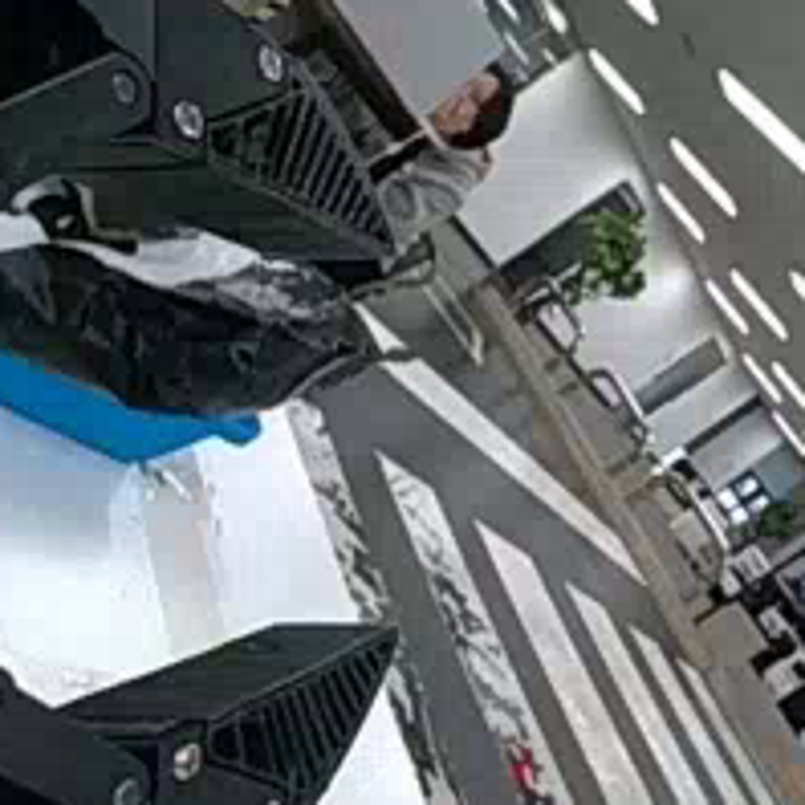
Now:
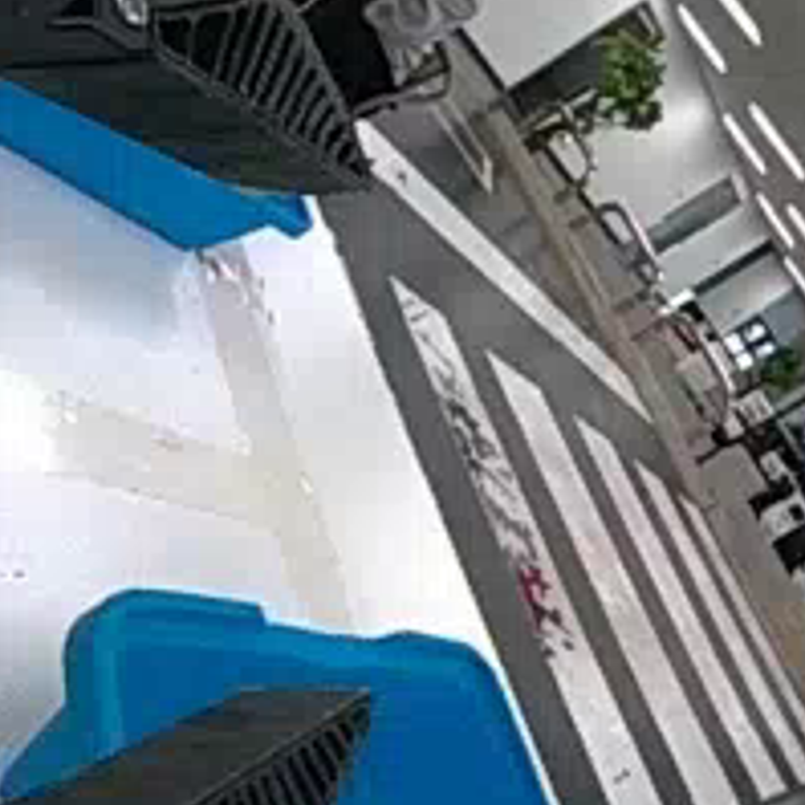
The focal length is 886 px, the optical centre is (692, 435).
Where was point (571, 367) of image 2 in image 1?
[562, 533]
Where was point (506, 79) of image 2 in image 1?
[495, 257]
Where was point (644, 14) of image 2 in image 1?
[625, 193]
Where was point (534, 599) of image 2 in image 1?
[526, 783]
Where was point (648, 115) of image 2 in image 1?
[632, 285]
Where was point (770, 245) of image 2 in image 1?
[758, 401]
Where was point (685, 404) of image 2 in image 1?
[679, 563]
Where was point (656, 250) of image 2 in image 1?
[645, 411]
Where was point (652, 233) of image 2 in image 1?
[641, 395]
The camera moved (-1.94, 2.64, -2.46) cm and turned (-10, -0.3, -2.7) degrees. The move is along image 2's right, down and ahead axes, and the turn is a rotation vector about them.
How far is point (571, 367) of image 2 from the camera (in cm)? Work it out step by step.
Match in image 1: (562, 533)
Lens distortion: small
With the camera's turn undone = (562, 533) rotated by (10, 0.3, 2.7) degrees = (566, 372)
Shift in x = 566 - 571 = -5 px, too small to triangulate
Depth ~ 566.6 cm
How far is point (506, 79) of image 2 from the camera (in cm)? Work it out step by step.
Match in image 1: (495, 257)
Lens distortion: small
With the camera's turn undone = (495, 257) rotated by (10, 0.3, 2.7) degrees = (502, 79)
Shift in x = 502 - 506 = -4 px, too small to triangulate
Depth ~ 820.5 cm
